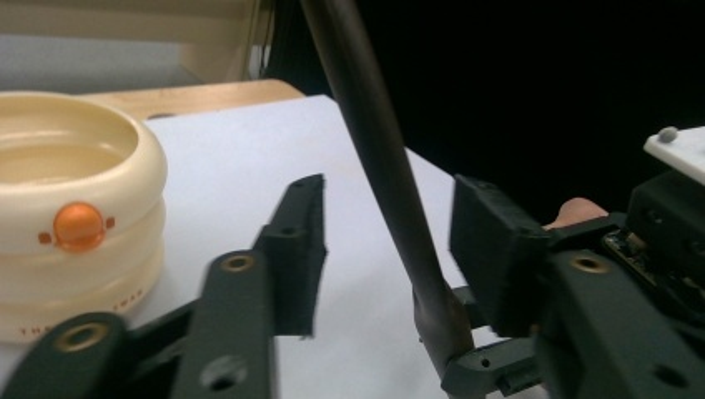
At what distance from the camera does the cup at (75,192) appear?

around 147 mm

Point (331,290) closer than 100 mm to the lens?

no

Report the depth value at point (384,107).

around 78 mm

Guess how far point (50,102) is from the lens.

around 190 mm

Compared to point (504,286), how much farther from the lens is point (216,22)?

around 1493 mm

Can you tell how far point (113,295) is from the camera?

around 190 mm

What is the distance between the cup at (75,192) and point (113,295), measured point to point?

around 70 mm

